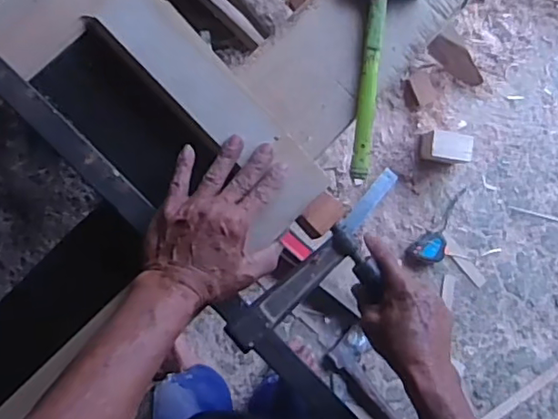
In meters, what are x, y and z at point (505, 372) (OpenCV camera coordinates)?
(0.547, 0.392, 1.362)

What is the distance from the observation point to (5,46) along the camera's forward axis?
0.570 m

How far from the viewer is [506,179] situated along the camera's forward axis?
4.553ft

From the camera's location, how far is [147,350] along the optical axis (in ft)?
1.545

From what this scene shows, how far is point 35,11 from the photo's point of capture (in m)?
0.576

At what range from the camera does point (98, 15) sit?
579 millimetres

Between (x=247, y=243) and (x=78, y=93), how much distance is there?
0.226 metres

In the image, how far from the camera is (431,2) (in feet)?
2.267

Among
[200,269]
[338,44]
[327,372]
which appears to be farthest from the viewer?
[327,372]

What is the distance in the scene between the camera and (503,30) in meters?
1.390

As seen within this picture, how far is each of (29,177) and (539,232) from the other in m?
1.157

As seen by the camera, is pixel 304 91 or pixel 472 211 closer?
pixel 304 91

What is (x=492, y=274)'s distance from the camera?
137.8cm

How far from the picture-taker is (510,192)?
138.7cm

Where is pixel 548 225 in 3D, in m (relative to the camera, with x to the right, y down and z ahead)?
(0.667, 0.039, 1.393)

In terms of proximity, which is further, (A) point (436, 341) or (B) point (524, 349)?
(B) point (524, 349)

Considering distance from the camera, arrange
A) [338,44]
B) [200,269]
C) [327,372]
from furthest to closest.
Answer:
[327,372] > [338,44] > [200,269]

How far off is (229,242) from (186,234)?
40mm

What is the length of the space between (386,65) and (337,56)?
6.0 cm

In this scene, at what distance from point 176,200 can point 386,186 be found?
0.870 m

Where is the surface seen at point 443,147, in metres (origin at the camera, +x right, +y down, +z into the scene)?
(0.365, -0.138, 1.262)

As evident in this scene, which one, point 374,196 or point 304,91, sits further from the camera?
point 374,196

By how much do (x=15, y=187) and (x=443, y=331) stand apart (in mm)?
933
